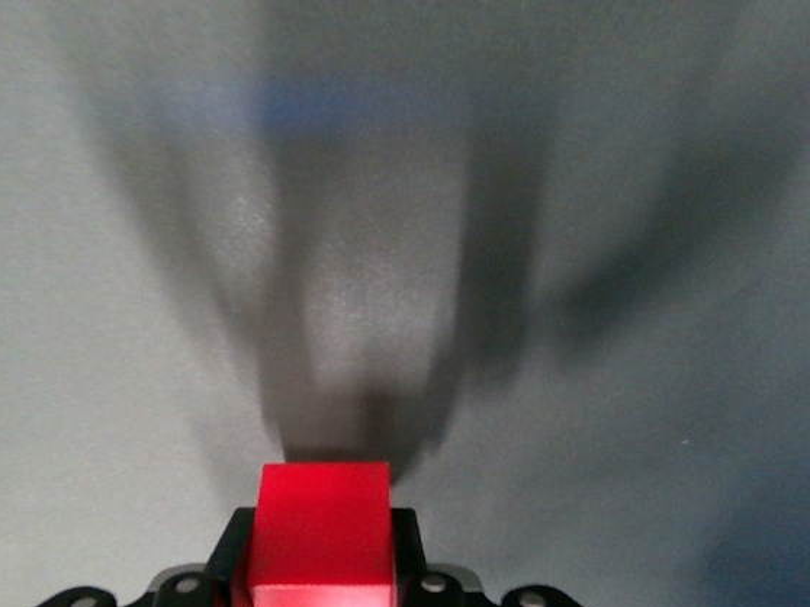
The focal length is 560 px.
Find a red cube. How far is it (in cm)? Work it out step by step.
Location: (321, 540)
Opposite edges: (250, 551), (394, 551)
Apparent size = 394 - 250 = 144 px
Actual size ≈ 3.5 cm
Depth = focal length · actual size / apparent size = 560 · 3.5 / 144 = 13.6 cm
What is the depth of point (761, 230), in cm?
12.1
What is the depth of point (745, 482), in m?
0.176
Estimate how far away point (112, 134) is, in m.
0.113
